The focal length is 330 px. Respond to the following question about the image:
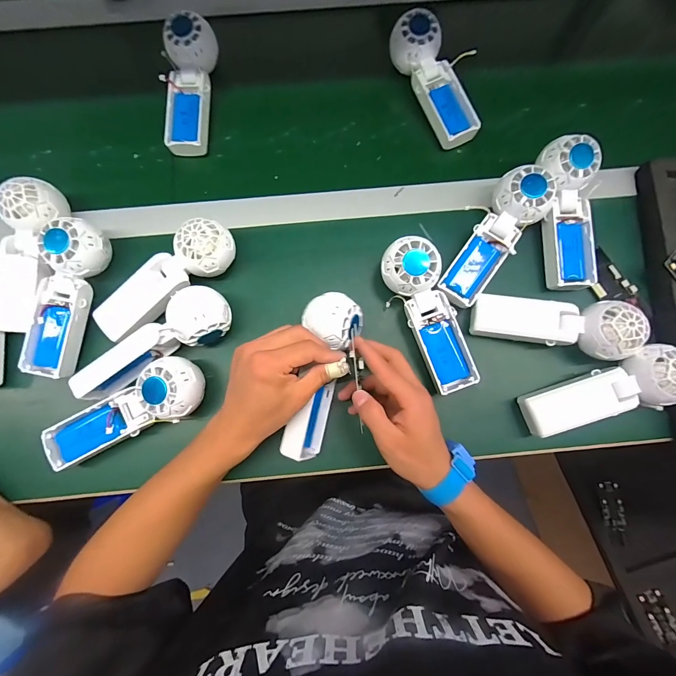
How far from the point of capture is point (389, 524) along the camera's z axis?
1.232 ft

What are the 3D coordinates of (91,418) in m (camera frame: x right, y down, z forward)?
(-0.260, 0.085, 0.353)

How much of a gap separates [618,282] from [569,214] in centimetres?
10.1

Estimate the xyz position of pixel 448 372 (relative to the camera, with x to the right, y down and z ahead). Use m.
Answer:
(0.122, 0.039, 0.369)

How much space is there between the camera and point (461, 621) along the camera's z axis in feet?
0.744

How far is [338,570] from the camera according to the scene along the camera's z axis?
29.8 cm

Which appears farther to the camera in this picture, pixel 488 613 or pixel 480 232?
pixel 480 232

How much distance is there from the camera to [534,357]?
395 millimetres

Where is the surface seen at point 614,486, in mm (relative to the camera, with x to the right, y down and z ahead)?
(471, 253, 570)

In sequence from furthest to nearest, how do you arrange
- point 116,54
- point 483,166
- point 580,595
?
point 116,54, point 483,166, point 580,595

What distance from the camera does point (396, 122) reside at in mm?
456

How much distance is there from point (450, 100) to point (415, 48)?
0.247 feet

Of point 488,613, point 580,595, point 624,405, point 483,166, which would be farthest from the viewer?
point 483,166

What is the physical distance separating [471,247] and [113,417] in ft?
1.432

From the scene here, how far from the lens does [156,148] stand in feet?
1.489

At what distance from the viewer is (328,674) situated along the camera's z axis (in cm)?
19.9

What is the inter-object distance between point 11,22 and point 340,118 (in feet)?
1.544

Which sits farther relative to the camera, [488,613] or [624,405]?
[624,405]

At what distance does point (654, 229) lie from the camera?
1.310 ft

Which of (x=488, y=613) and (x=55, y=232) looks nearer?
(x=488, y=613)

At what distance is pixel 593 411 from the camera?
353 millimetres

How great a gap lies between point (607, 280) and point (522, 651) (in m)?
0.388

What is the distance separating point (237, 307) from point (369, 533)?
296 mm
